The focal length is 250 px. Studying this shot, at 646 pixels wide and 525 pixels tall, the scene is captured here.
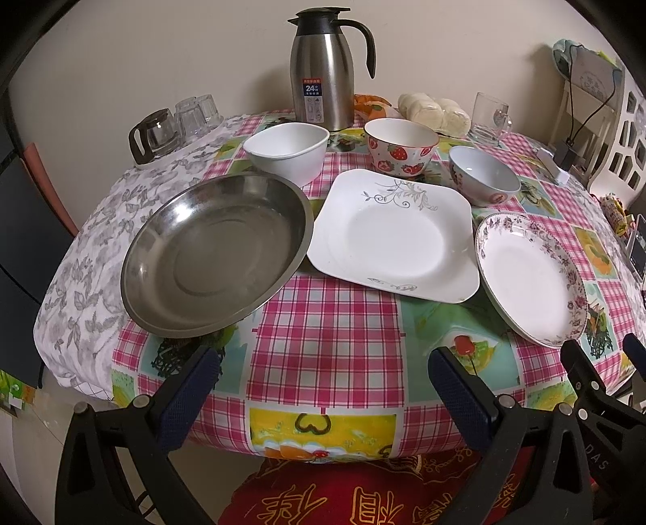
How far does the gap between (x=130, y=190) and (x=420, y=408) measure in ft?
2.037

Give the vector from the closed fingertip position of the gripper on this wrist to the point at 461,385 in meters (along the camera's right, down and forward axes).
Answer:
(0.051, 0.004, -0.057)

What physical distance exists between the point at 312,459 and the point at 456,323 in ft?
0.565

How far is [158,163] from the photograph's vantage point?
434 millimetres

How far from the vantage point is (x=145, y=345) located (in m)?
0.197

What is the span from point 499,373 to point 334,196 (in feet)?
0.818

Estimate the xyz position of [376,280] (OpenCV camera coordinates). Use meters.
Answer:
(0.047, 0.003, 0.210)

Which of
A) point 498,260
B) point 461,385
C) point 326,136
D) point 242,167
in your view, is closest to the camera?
point 461,385

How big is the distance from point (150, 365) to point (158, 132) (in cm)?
55.0

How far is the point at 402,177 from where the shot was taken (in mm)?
327

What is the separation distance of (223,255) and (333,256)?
12.7 centimetres

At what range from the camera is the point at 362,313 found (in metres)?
0.214

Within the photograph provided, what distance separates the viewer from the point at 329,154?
37.4 cm

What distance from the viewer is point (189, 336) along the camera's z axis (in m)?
0.174

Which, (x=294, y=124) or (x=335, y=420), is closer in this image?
(x=335, y=420)

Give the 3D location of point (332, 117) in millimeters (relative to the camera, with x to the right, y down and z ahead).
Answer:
(20, -313, 411)

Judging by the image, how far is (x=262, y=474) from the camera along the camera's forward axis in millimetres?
228

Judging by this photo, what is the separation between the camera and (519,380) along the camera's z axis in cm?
15.7

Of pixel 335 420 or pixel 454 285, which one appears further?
pixel 454 285

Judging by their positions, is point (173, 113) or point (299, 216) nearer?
point (299, 216)

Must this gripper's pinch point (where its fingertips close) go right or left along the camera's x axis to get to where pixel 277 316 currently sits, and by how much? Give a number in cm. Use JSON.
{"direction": "left", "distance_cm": 3.9}

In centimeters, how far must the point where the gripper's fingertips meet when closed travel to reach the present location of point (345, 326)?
7.9

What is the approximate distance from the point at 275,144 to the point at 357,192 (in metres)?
0.162

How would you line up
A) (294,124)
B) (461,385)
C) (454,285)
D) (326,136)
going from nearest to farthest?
(461,385) → (454,285) → (326,136) → (294,124)

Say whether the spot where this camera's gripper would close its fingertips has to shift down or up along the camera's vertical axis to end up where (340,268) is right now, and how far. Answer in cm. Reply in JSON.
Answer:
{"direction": "up", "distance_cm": 4.3}

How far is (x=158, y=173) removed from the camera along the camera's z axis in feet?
1.360

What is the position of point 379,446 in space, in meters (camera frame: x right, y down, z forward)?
(0.044, 0.129, 0.153)
